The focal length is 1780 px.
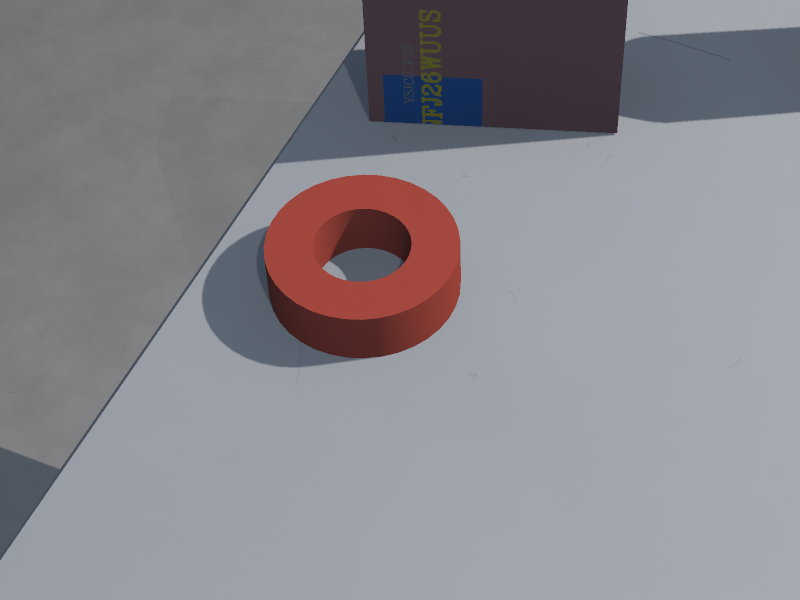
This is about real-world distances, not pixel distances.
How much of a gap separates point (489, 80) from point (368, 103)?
45 mm

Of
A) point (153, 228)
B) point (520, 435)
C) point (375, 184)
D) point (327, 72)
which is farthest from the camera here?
point (327, 72)

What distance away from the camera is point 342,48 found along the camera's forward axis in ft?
6.649

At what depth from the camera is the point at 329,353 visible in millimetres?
569

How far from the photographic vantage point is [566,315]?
57.7cm

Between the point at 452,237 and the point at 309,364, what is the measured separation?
0.203 ft

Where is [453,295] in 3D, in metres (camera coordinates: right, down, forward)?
(0.017, -0.001, 0.574)

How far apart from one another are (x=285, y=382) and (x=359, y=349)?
2.6 cm

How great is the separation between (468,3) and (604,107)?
0.065m

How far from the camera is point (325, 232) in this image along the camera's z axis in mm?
585

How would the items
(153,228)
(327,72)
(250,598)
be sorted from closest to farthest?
(250,598) < (153,228) < (327,72)

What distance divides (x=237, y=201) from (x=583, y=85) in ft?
4.201

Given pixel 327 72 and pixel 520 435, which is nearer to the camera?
pixel 520 435

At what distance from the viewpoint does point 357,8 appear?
2072 millimetres

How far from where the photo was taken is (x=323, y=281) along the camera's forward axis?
56.4 cm

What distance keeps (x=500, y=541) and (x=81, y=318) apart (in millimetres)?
1301

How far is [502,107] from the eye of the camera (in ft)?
2.055

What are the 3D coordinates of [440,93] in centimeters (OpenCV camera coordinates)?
(1.4, -7.2, 62.5)

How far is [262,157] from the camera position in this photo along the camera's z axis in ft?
6.283

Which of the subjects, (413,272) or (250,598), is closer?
(250,598)

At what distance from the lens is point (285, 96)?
197.7cm

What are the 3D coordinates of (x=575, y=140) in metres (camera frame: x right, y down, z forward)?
(0.062, -0.056, 0.629)

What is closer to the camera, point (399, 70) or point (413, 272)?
point (413, 272)
